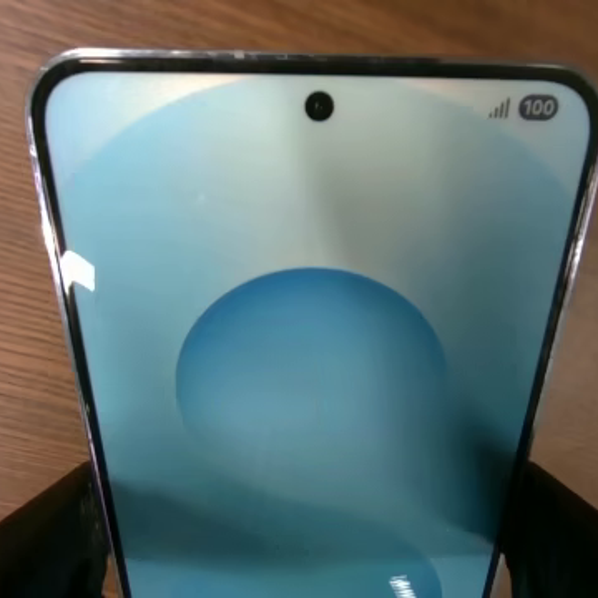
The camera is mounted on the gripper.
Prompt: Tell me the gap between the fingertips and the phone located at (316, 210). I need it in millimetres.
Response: The phone sits 52mm from the gripper's fingertips.

